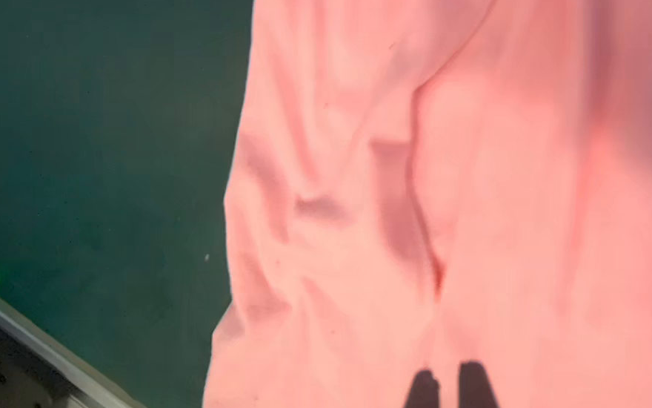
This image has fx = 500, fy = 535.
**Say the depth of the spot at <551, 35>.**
Roughly 0.155m.

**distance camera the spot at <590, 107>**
Approximately 0.151m.

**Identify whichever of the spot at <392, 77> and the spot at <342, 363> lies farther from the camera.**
It would be the spot at <342, 363>.

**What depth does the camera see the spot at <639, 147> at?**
Close to 0.150m.

